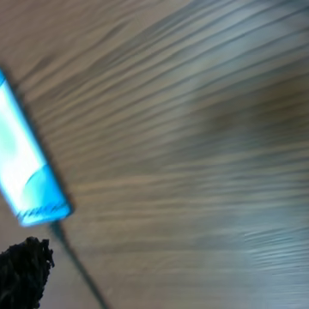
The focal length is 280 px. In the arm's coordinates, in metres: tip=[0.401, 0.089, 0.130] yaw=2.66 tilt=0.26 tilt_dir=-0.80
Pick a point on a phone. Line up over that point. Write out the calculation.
Phone: at (8, 147)
Spot straight below the gripper: (231, 140)
Error right in the picture: about -0.217 m
Error up in the picture: about -0.022 m
Picture right, in the arm's axes = (cos(yaw), sin(yaw)) = (cos(2.66), sin(2.66)) = (-0.886, 0.463)
Picture up, in the arm's axes = (-sin(yaw), cos(yaw)) = (-0.463, -0.886)
Move = error right * picture right + error up * picture up = -0.217 * (-0.886, 0.463) + (-0.022) * (-0.463, -0.886) = (0.202, -0.081) m
Goal = tip + move = (0.401, 0.089) + (0.202, -0.081) = (0.603, 0.008) m
Length of the move = sqrt(0.202^2 + (-0.081)^2) = 0.218 m
Already lined up (within 0.02 m)? 0.218 >= 0.02, so no
